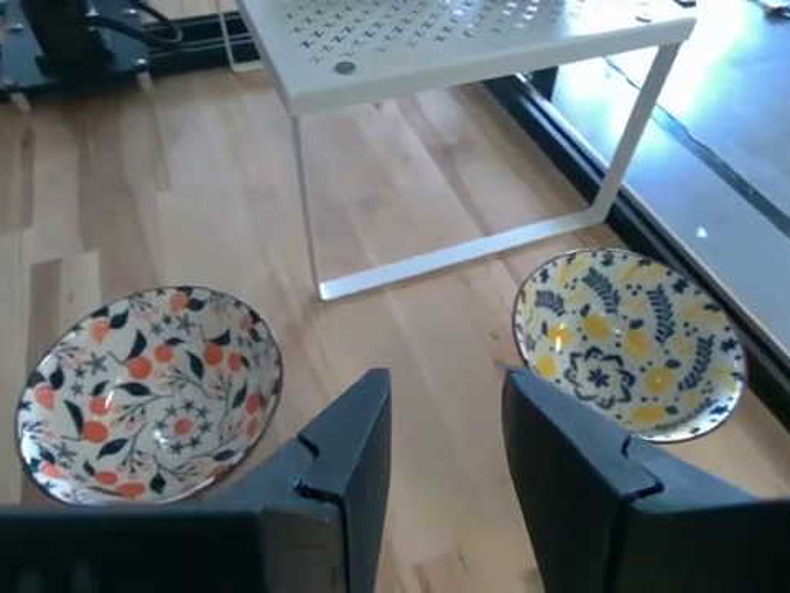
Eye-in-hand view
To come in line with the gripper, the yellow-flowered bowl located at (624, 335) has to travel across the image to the left.
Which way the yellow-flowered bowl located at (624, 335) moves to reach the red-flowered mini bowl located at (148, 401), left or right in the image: left.
